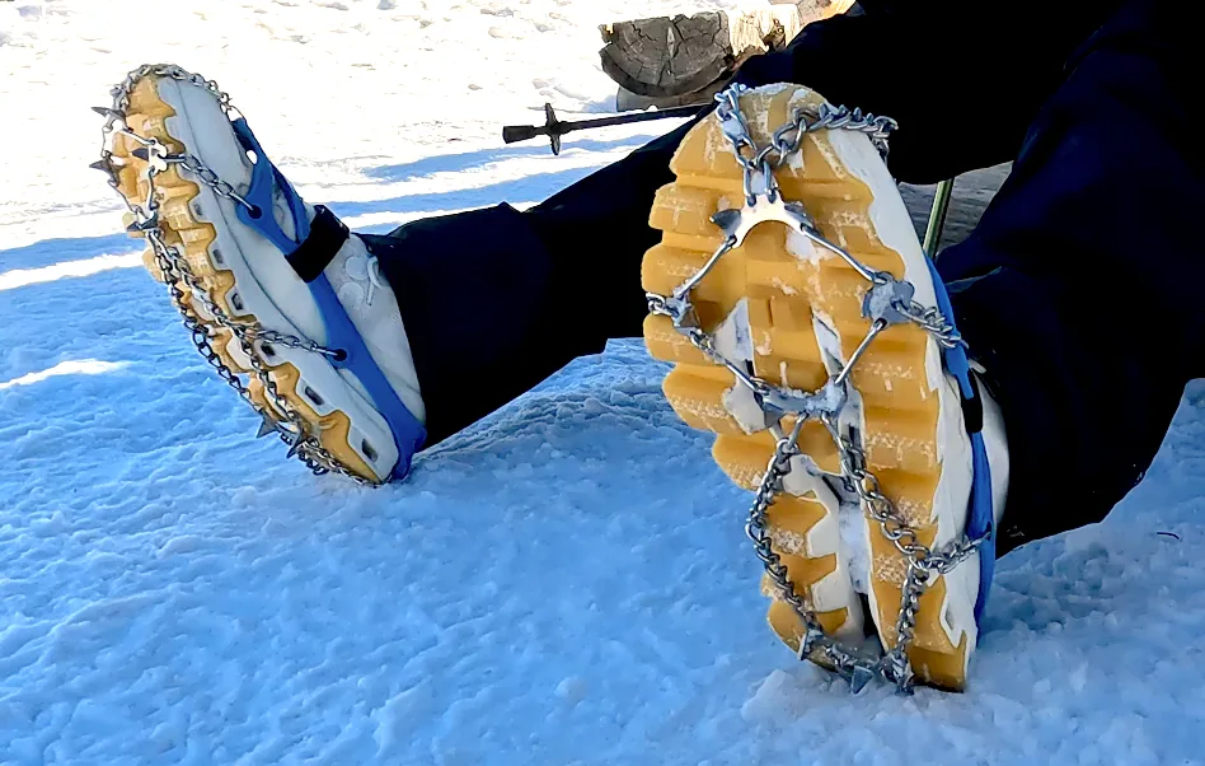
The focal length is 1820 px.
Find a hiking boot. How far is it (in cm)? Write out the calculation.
Location: (810, 396)
Edge pixels: (734, 90), (927, 681)
Apparent span = √((927 − 734)² + (681 − 90)²) = 622 px
Physical span ≈ 26.0 cm
Distance from the camera = focal length × physical span / apparent span = 1820 × 26.0 / 622 = 76.1 cm
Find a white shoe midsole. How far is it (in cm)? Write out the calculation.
Location: (268, 278)
Edge pixels: (162, 79), (379, 476)
Apparent span = √((379 − 162)² + (476 − 79)²) = 452 px
Physical span ≈ 26.1 cm
Distance from the camera = focal length × physical span / apparent span = 1820 × 26.1 / 452 = 105.1 cm
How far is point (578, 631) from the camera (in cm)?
95.0
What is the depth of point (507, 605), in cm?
98.9
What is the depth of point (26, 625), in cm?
99.8
